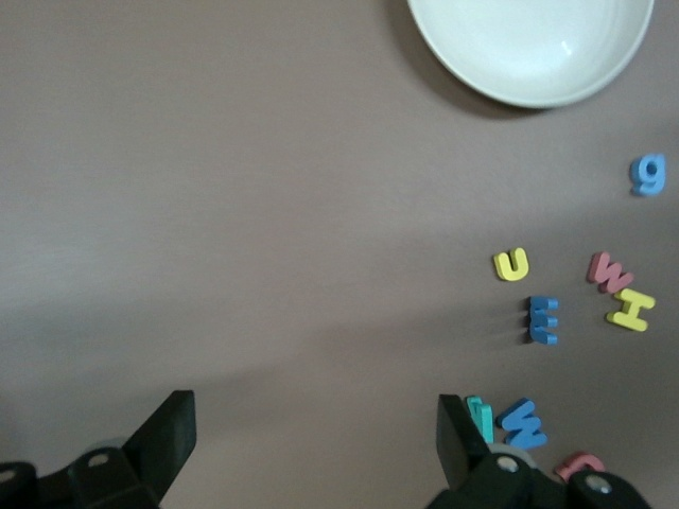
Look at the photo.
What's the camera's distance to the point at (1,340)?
Roughly 11.3 in.
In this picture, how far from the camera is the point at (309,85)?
Roughly 12.2 in.
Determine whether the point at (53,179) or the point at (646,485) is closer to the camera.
The point at (53,179).
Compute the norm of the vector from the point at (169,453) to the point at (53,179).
Roughly 9.9 in.
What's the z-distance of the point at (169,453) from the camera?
Roughly 5.1 in.
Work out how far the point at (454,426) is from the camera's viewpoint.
Roughly 4.9 in.
